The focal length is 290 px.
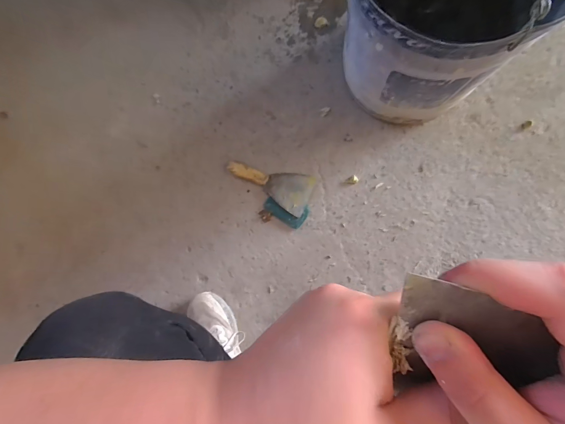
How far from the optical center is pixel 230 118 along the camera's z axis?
68.5cm

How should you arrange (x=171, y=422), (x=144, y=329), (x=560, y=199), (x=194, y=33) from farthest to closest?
(x=194, y=33), (x=560, y=199), (x=144, y=329), (x=171, y=422)

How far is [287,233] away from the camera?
66.5 centimetres

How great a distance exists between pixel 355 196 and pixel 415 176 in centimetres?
13.2

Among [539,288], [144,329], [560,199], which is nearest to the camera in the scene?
[539,288]

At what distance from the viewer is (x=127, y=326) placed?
27.0 cm

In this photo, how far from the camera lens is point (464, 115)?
1.964 feet

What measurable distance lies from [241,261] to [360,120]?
0.418 m

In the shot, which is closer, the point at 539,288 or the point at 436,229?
the point at 539,288

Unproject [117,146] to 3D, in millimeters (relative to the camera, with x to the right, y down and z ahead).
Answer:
(-421, -166, 740)

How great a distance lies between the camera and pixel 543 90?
1.893 feet

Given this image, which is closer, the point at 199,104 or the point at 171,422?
the point at 171,422

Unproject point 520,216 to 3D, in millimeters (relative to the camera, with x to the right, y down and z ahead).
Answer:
(488, 8, 593)

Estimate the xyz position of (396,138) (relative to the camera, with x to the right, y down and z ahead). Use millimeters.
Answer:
(245, -158, 624)

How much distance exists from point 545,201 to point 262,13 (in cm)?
72.6

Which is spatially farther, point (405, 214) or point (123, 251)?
point (123, 251)

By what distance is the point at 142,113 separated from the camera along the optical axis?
71.8 centimetres

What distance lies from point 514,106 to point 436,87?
317 millimetres

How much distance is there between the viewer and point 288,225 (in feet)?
2.170

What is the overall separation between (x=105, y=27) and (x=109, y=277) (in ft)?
2.093

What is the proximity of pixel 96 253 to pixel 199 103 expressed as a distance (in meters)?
0.473

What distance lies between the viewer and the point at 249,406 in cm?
12.4

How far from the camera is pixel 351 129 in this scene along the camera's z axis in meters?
0.635
